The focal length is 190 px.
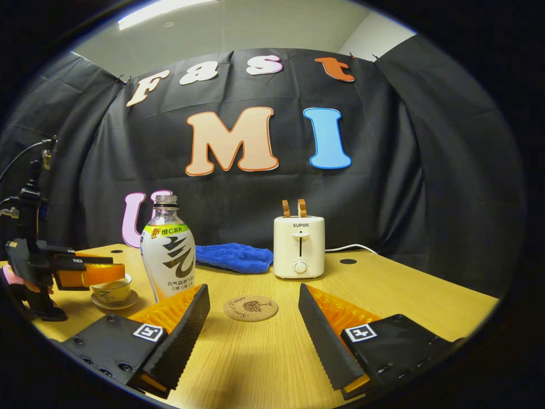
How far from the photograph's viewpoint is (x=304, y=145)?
67.7cm

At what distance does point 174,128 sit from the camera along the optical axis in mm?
710

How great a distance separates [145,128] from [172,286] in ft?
3.284

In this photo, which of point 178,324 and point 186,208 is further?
point 186,208

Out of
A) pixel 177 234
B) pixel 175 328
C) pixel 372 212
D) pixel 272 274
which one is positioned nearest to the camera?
pixel 175 328

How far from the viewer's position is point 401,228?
0.595m

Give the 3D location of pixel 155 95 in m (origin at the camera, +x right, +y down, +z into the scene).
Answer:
(-0.689, -0.764, 0.740)

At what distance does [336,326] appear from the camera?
76mm

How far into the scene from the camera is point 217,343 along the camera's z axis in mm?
165

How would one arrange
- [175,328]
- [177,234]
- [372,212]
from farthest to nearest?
[372,212] > [177,234] > [175,328]

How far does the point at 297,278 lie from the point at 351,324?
361 mm

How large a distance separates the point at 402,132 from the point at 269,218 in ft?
2.431

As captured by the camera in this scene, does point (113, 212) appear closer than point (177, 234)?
No

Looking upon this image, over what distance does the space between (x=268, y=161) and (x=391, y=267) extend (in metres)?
0.608

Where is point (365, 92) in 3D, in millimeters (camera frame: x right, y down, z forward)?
(470, -618, 638)

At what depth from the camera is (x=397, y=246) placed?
1.977ft

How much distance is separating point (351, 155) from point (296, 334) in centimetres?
68.2

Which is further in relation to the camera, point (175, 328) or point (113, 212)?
point (113, 212)

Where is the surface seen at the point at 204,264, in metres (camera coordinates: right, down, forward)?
(-0.212, 0.214, 0.513)

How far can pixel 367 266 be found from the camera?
0.477 meters

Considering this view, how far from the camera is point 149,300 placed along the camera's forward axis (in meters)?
0.245

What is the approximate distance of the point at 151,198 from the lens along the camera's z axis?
0.716 metres

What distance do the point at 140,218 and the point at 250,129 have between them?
706 mm
